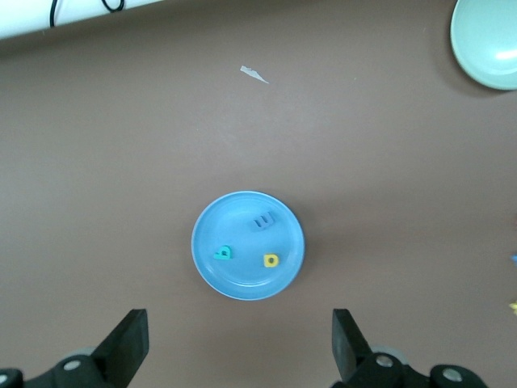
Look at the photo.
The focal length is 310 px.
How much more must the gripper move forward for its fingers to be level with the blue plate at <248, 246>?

16 inches

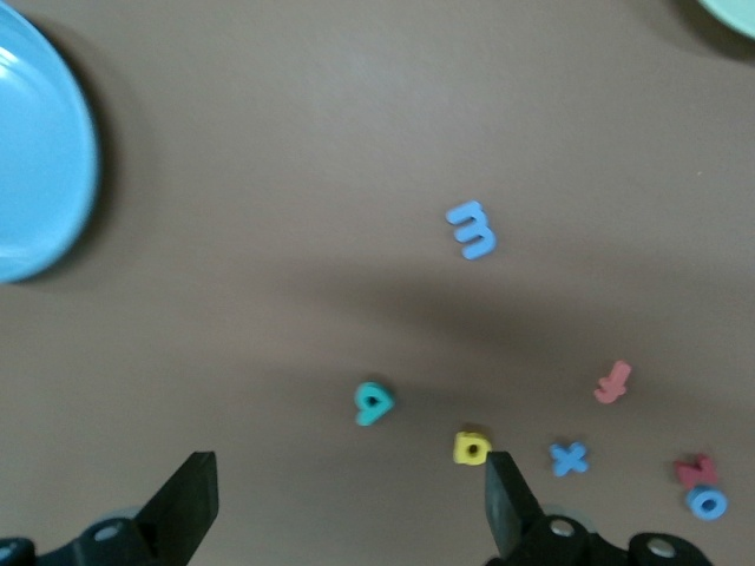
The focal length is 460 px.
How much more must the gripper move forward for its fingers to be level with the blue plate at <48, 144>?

7 inches

